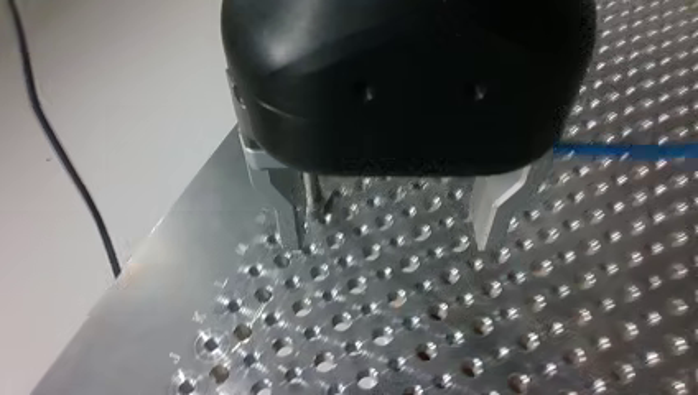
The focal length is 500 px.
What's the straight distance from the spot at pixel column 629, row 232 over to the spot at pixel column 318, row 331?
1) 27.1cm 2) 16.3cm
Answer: 2
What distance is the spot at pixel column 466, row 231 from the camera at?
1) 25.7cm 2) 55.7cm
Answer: 1
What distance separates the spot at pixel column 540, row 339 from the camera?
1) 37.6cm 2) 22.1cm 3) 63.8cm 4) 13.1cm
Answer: 2
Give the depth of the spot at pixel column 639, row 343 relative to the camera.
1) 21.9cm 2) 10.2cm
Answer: 1
